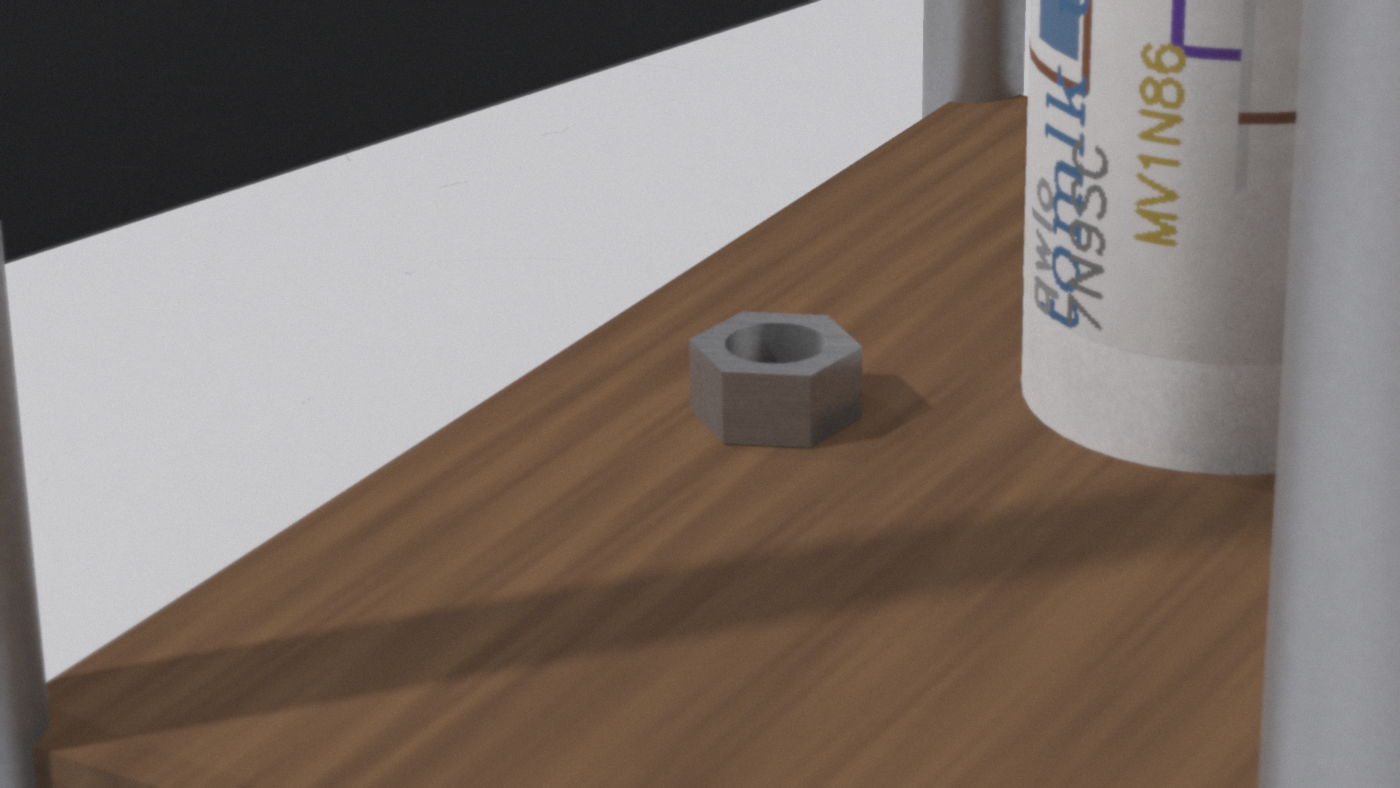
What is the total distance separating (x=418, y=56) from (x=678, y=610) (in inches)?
112.07

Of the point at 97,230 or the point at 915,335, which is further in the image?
the point at 97,230

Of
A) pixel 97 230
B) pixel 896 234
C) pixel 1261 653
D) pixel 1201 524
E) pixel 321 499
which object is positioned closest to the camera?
pixel 1261 653

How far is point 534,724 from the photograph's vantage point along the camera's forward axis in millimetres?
398

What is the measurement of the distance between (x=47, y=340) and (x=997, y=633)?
0.587 feet

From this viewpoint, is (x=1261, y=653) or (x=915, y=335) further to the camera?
(x=915, y=335)

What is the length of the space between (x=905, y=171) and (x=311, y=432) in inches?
4.06

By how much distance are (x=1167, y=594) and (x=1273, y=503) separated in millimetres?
28

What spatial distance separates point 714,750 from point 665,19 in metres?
2.955

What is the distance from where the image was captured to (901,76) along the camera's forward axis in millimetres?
634

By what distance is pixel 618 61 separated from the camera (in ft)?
10.564

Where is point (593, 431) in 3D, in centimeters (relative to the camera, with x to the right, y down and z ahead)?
(-1.4, 0.5, 46.6)

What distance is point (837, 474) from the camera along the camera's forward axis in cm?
45.4

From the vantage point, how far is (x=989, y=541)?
0.437 metres

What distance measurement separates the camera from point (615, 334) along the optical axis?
0.495m

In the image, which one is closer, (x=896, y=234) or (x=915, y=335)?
(x=915, y=335)

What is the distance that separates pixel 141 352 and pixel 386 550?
0.106m

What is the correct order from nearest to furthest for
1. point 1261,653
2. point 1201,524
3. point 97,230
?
point 1261,653 < point 1201,524 < point 97,230

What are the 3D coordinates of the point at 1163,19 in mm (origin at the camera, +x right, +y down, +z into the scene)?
(55, -44, 431)

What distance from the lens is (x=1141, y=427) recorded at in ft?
1.488

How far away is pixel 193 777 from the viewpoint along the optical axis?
38.9 cm

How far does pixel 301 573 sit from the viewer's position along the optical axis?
16.99 inches

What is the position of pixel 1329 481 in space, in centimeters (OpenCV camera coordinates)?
(5.0, 0.7, 28.9)
